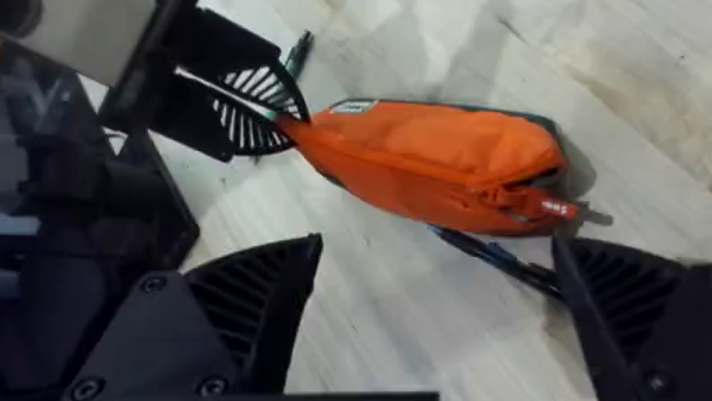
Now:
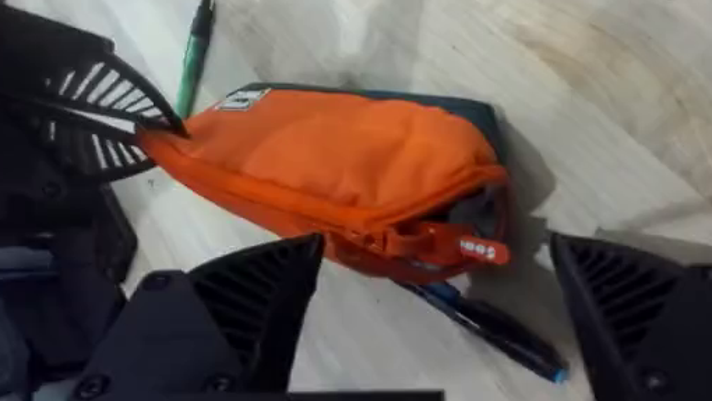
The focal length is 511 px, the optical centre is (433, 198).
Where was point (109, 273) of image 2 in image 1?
[166, 259]
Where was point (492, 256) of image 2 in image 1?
[564, 212]
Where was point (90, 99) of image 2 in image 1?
[252, 93]
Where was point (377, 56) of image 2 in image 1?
[459, 84]
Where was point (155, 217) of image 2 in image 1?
[223, 210]
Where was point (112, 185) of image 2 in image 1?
[178, 185]
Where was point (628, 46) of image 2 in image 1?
[653, 86]
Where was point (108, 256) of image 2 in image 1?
[167, 243]
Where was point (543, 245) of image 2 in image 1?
[586, 221]
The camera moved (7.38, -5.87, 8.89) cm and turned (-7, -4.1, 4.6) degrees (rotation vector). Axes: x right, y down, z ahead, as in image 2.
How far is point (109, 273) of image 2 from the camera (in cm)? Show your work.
Same point in image 1: (166, 259)
Lens distortion: small
Corrected for the turn = (166, 259) rotated by (7, 4.1, -4.6) degrees = (216, 214)
Shift in x = 216 - 109 = 107 px
Pixels from centre = 216 - 433 = -217 px
Depth = (focal length × move right - pixels from centre × move ahead) / shift = (511 × 7.38 - (-217) × 8.89) / 107 = (3771.18 - (-1929.13)) / 107 = 5700.31 / 107 = 53.3 cm
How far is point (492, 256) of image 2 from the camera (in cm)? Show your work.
Same point in image 1: (564, 212)
Lens distortion: small
Corrected for the turn = (564, 212) rotated by (7, 4.1, -4.6) degrees = (603, 137)
Shift in y = 137 - 256 = -119 px
Pixels from centre = 137 - 198 = -61 px
Depth = (focal length × move down - pixels from centre × move ahead) / shift = (511 × (-5.87) - (-61) × 8.89) / (-119) = (-2999.57 - (-542.29)) / (-119) = -2457.28 / (-119) = 20.6 cm
